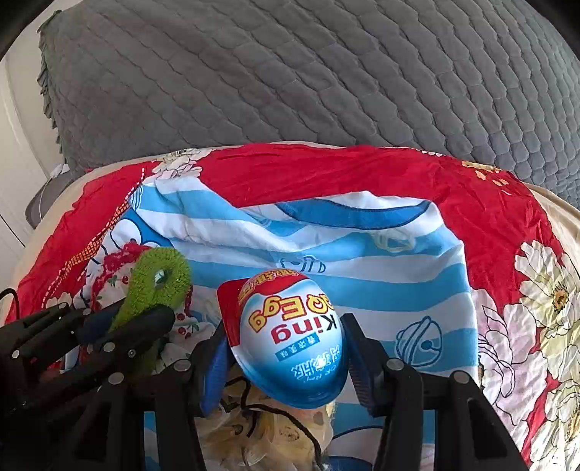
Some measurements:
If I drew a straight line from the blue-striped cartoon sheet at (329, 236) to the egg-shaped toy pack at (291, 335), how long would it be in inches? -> The distance separating the blue-striped cartoon sheet at (329, 236) and the egg-shaped toy pack at (291, 335) is roughly 3.9 in.
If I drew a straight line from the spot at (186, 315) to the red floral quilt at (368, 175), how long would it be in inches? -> The distance separating the spot at (186, 315) and the red floral quilt at (368, 175) is roughly 8.8 in.
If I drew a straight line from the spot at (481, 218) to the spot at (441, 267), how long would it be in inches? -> The distance separating the spot at (481, 218) and the spot at (441, 267) is roughly 5.0 in.
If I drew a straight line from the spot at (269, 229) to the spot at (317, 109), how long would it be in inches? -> The distance separating the spot at (269, 229) and the spot at (317, 109) is roughly 10.8 in.
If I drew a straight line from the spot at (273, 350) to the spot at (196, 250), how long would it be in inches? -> The distance separating the spot at (273, 350) and the spot at (196, 250) is roughly 5.8 in.
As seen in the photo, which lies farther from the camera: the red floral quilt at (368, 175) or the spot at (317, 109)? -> Of the red floral quilt at (368, 175) and the spot at (317, 109), the more remote from the camera is the spot at (317, 109).
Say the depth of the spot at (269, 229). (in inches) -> The estimated depth of the spot at (269, 229) from the camera is 6.6 in.
